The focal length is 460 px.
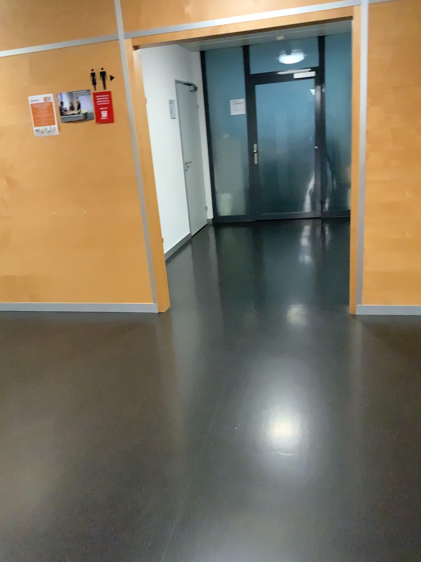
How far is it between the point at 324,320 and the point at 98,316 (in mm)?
1834

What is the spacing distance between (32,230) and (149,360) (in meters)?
1.67

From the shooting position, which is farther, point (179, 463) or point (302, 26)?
point (302, 26)

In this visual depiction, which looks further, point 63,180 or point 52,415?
point 63,180

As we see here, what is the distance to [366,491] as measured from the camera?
1812mm

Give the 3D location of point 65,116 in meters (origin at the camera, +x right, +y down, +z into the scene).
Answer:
(-1.09, -1.20, 3.53)

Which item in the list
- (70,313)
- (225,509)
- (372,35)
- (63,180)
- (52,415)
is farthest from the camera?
(70,313)

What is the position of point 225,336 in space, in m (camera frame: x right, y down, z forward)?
(0.12, 0.44, 3.31)

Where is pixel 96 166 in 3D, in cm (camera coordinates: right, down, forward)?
(-88, -84, 360)

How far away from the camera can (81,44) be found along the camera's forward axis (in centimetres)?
335

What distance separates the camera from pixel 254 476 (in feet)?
6.36

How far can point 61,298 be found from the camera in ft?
13.3

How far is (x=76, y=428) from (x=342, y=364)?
1.55m

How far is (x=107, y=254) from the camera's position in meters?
3.82

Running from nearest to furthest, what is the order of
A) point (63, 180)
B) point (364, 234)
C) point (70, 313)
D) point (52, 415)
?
point (52, 415)
point (364, 234)
point (63, 180)
point (70, 313)

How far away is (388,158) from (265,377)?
5.53ft

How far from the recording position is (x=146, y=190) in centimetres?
363

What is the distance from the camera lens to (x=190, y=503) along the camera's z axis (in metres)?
1.83

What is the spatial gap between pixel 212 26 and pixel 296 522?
294 cm

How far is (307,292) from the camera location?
4023 mm

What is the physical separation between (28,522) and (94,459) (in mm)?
390

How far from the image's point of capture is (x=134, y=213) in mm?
3631

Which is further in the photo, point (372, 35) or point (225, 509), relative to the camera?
point (372, 35)
